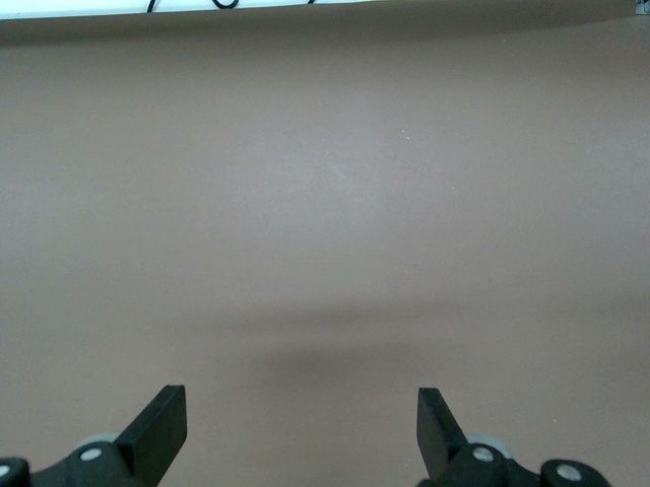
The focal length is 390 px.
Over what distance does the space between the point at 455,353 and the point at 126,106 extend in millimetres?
595

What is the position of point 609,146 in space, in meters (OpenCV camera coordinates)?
(0.399, -0.145, 0.553)

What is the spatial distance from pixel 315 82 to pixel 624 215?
0.478m

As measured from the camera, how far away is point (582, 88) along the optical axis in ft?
1.812

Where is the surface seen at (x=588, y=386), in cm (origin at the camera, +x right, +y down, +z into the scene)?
(37.7, 19.9, 56.7)

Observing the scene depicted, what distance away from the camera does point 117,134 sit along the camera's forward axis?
56.4cm

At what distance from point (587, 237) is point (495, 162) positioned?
0.170 meters

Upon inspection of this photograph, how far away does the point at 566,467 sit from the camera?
0.300 ft

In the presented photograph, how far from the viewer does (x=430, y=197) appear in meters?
0.559

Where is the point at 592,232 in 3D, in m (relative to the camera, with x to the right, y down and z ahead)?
(0.377, -0.023, 0.558)

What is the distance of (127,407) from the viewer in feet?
1.941

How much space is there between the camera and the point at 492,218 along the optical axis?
1.835 ft

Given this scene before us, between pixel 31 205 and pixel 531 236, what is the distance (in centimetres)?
72.2

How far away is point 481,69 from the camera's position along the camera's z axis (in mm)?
555

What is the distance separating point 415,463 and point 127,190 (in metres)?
0.599

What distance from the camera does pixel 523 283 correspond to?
562 millimetres

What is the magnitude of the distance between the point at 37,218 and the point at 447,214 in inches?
23.35

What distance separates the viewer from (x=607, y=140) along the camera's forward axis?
553 mm
